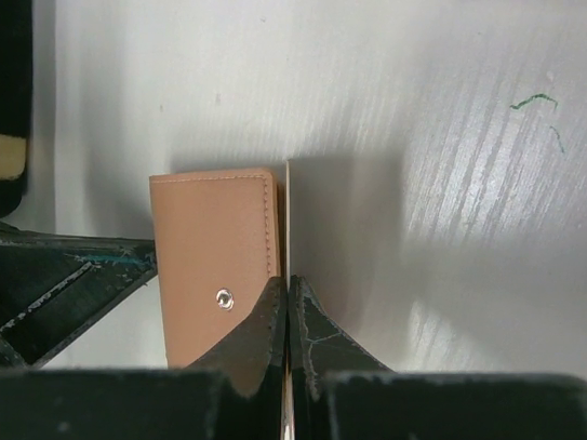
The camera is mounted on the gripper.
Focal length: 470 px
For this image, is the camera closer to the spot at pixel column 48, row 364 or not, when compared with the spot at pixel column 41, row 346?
No.
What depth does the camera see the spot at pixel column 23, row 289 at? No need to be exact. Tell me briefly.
Around 22 centimetres.
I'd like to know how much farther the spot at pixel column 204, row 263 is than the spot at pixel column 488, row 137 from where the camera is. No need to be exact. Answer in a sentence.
Depth difference is 7 centimetres.
